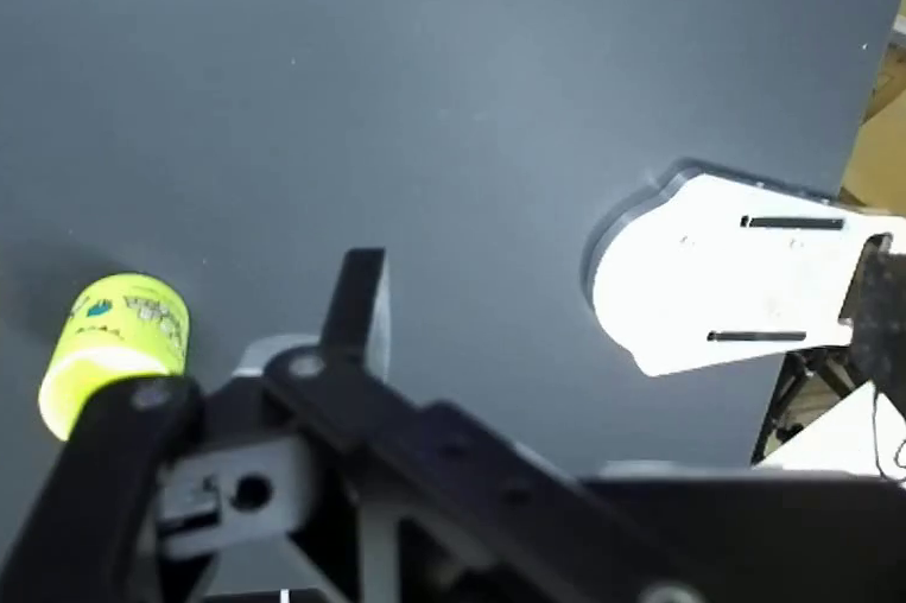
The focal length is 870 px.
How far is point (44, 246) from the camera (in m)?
0.618
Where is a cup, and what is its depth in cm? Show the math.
Position in the image: (124, 334)
Edges: (42, 382), (182, 302)
Span in the image = √((182 − 42)² + (382 − 302)²) = 161 px
Real span ≈ 11.3 cm
Depth = focal length × real span ÷ span in the image = 870 × 11.3 ÷ 161 = 61.1 cm
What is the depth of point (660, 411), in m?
0.802
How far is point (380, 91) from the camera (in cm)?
62.0
